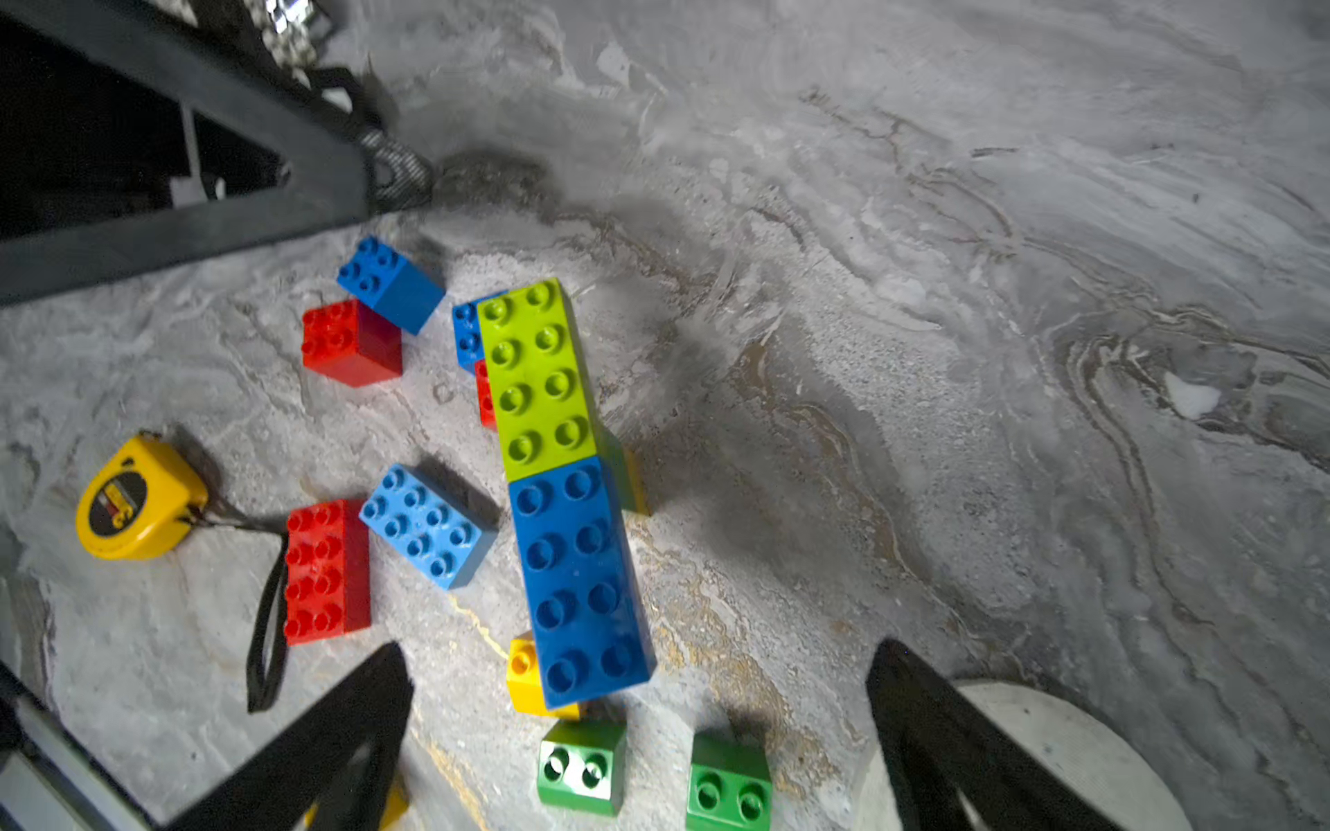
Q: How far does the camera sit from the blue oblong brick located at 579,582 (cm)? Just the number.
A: 14.3
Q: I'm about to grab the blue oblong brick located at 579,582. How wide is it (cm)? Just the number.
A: 3.4
